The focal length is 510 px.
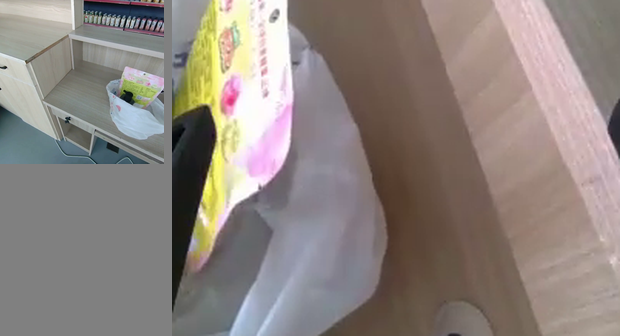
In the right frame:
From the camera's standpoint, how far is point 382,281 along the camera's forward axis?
411 mm

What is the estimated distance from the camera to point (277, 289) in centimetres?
31.5

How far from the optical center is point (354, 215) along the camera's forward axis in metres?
0.365

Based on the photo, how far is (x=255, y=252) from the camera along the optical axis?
1.133 feet

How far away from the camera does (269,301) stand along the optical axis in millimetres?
310
